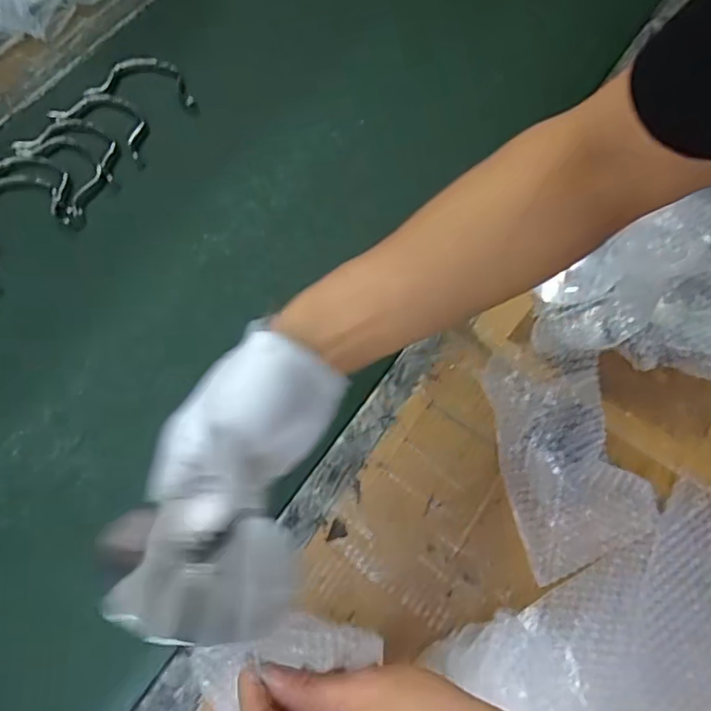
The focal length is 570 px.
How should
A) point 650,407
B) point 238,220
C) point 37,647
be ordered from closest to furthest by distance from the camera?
point 37,647 < point 650,407 < point 238,220

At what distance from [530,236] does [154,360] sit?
34.9 cm

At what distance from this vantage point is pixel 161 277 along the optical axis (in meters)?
0.546

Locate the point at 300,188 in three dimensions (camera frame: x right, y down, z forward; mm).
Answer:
(-56, -171, 581)

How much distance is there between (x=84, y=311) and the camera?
0.535 m

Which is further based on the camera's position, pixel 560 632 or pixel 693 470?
pixel 693 470

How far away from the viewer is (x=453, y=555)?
45.2 cm

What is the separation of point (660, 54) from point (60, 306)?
1.669 feet

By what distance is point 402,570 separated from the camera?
44.5 centimetres

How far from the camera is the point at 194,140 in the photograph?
1.990 feet

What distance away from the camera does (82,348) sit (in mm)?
523

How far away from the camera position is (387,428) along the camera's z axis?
1.602ft

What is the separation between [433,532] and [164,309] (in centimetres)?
31.3

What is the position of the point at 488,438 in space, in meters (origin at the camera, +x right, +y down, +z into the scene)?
(0.112, 0.070, 0.482)

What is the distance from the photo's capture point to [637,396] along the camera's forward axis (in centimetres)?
49.5

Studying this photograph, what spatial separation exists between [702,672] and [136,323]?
525 millimetres

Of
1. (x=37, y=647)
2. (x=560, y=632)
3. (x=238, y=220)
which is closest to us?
(x=560, y=632)

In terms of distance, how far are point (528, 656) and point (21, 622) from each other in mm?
380

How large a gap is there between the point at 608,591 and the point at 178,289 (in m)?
0.437

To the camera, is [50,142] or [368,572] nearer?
[368,572]

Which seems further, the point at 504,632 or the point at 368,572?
the point at 368,572

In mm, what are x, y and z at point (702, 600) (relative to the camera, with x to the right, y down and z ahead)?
(254, 179, 417)

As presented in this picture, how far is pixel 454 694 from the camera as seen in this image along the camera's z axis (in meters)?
0.267
